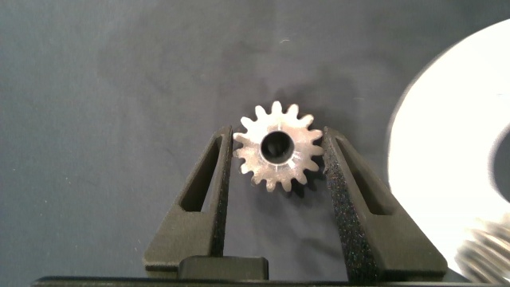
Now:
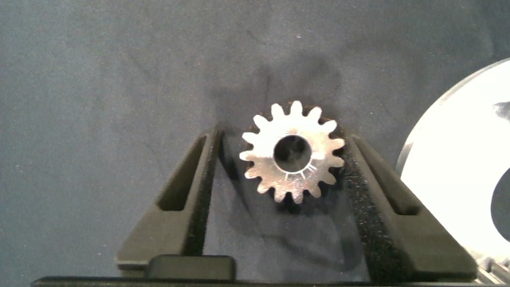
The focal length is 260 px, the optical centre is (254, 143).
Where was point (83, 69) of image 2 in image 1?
[111, 92]
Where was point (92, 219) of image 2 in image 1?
[127, 219]
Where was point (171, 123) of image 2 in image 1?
[185, 129]
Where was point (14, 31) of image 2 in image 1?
[59, 69]
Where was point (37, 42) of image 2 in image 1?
[75, 75]
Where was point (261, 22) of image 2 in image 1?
[252, 33]
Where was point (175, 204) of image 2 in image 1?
on the gripper
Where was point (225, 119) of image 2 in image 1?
[230, 120]
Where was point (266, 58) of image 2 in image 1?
[259, 63]
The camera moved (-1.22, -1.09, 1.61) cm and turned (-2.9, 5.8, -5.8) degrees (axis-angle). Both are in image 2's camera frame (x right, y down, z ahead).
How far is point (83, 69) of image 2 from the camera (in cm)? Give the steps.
In image 1: (111, 92)
Lens distortion: small
Without the rotation = (111, 92) rotated by (2.9, -5.8, 5.8) degrees = (80, 58)
Parallax in y = 58 - 69 = -11 px
Pixels from centre = 58 - 143 = -85 px
Depth = (focal length * move down - pixels from centre * move ahead) / parallax = (260 * (-1.09) - (-85) * 1.61) / (-11) = (-283.4 - (-136.85)) / (-11) = -146.55 / (-11) = 13.3 cm
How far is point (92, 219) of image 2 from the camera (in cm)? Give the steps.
In image 1: (127, 219)
Lens distortion: small
Without the rotation = (127, 219) rotated by (2.9, -5.8, 5.8) degrees = (88, 194)
Parallax in y = 194 - 219 = -25 px
Pixels from centre = 194 - 143 = 51 px
Depth = (focal length * move down - pixels from centre * move ahead) / parallax = (260 * (-1.09) - 51 * 1.61) / (-25) = (-283.4 - 82.11) / (-25) = -365.51 / (-25) = 14.6 cm
